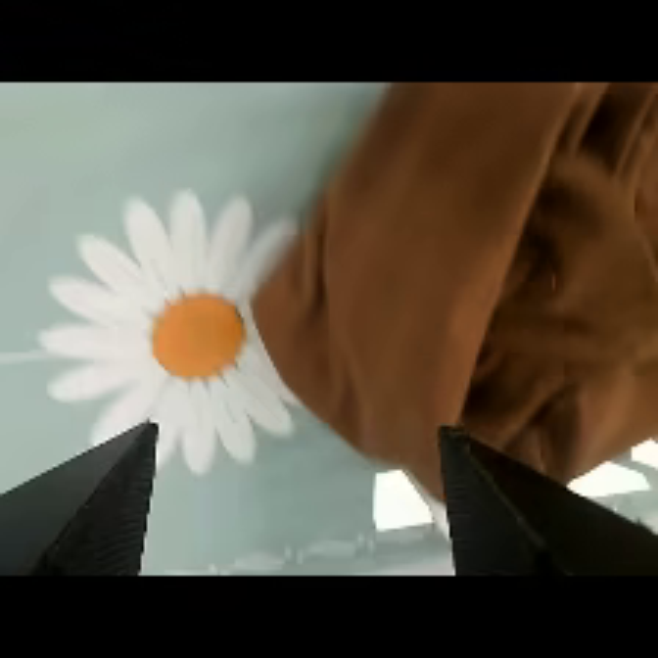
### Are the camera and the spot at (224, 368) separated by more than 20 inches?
no

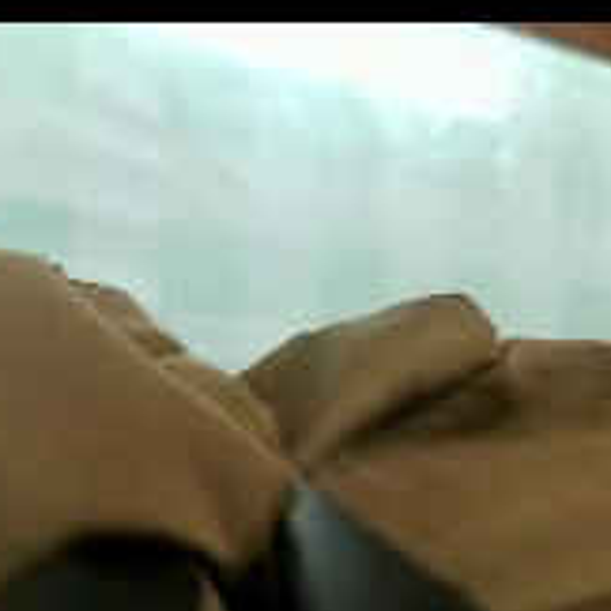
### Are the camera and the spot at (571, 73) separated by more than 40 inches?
no

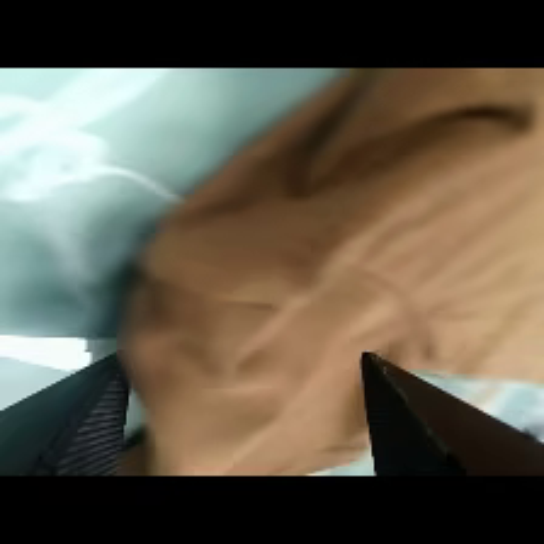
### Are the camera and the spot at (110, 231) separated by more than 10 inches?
no

